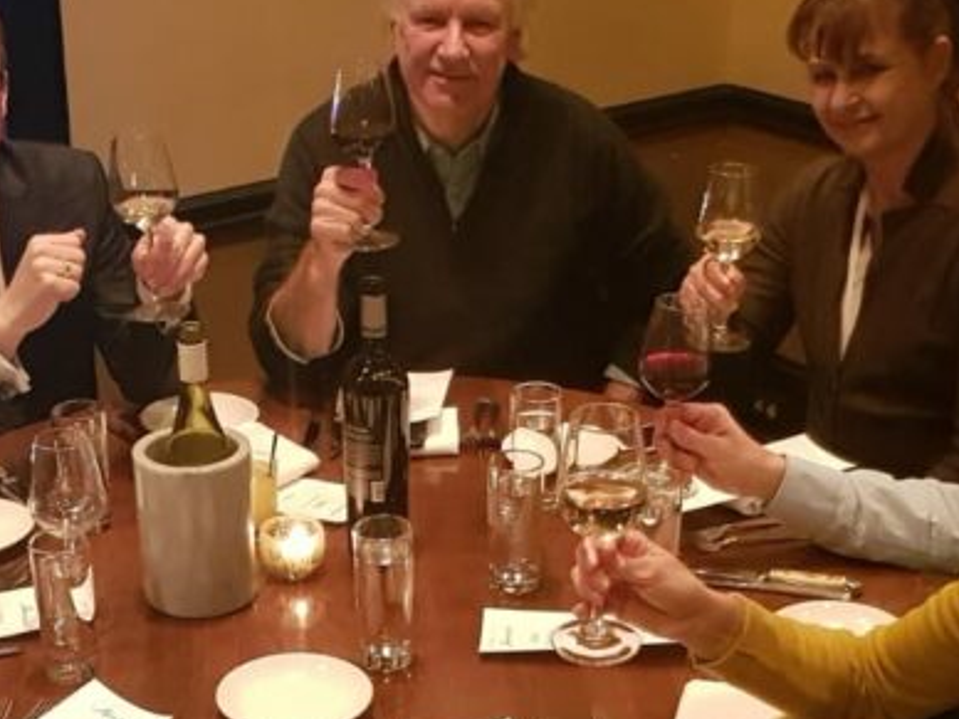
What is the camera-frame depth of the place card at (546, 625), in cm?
191.7
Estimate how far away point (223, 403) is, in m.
2.50
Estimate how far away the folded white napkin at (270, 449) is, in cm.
234.8
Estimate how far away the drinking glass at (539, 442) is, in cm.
221.1
